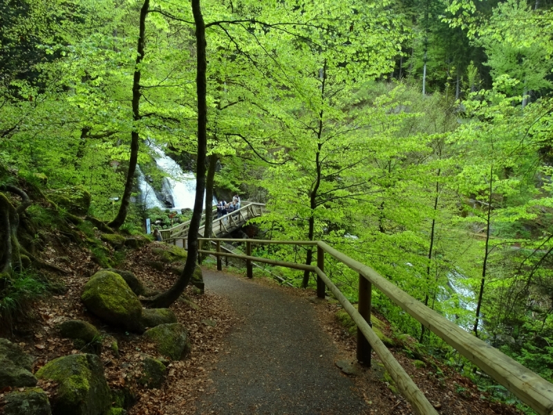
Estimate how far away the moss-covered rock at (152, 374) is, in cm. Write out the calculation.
Endpoints: (152, 356), (152, 388)
Real span ≈ 33.3 cm
Apparent span = 388 - 356 = 32 px
Focal length ≈ 310 px
Distance from the camera = focal length · real span / apparent span = 310 · 33.3 / 32 = 322.6 cm
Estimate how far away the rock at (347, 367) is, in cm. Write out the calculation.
Endpoints: (340, 360), (355, 375)
Real span ≈ 23.4 cm
Apparent span = √((355 - 340)² + (375 - 360)²) = 21 px
Distance from the camera = focal length · real span / apparent span = 310 · 23.4 / 21 = 345.4 cm
